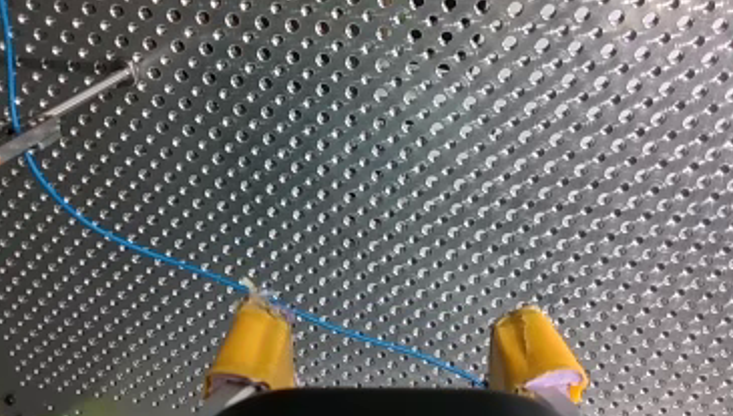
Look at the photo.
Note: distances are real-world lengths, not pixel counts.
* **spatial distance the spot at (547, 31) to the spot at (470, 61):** 5 cm
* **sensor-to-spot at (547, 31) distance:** 37 cm
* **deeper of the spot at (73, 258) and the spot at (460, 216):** The spot at (73, 258)
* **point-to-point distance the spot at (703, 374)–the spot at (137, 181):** 46 cm
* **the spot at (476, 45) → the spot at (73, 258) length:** 37 cm
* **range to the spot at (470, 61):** 38 cm
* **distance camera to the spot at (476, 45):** 38 cm
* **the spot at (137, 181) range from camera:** 47 cm
